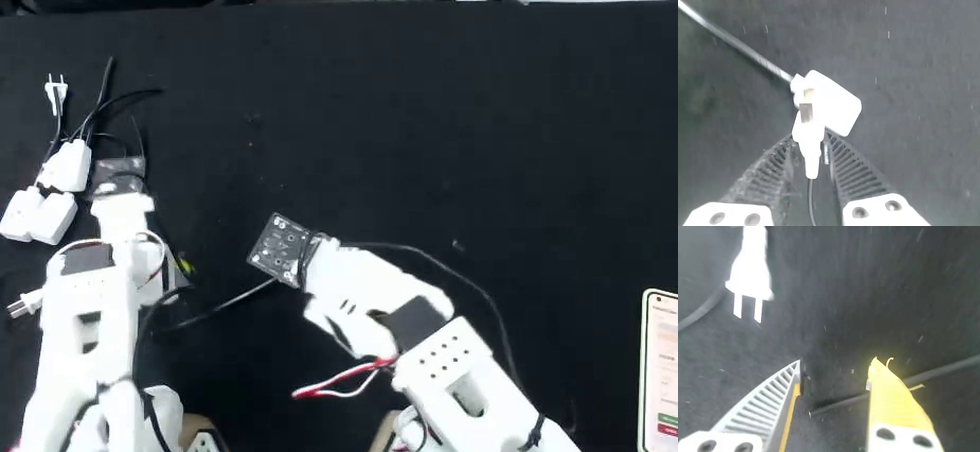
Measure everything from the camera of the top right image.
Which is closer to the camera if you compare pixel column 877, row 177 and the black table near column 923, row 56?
Pixel column 877, row 177.

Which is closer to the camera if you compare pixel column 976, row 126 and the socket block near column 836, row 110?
The socket block near column 836, row 110.

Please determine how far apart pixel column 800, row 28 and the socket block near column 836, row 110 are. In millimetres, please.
About 75 mm.

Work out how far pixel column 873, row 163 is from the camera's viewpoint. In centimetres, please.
About 19.2 cm.

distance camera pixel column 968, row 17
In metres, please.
About 0.236 m.

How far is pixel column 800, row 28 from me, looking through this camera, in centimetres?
About 17.9 cm.

